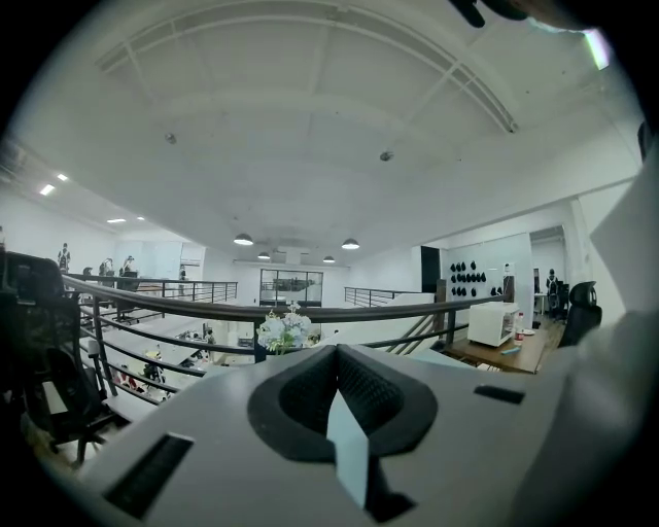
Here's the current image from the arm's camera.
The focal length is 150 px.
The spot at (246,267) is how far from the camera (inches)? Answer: 274.3 inches
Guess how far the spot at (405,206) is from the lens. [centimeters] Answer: 355.8 centimeters
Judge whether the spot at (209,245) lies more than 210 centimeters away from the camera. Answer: yep
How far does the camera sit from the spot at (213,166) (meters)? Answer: 2.447 meters
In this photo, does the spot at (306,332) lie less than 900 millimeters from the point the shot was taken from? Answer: yep
